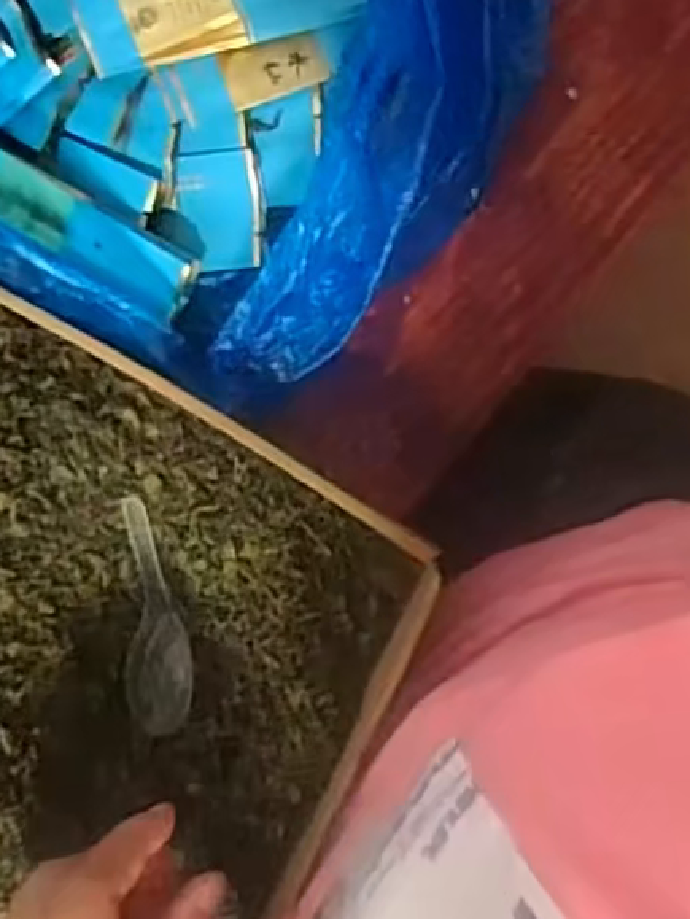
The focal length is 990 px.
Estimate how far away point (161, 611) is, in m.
0.437
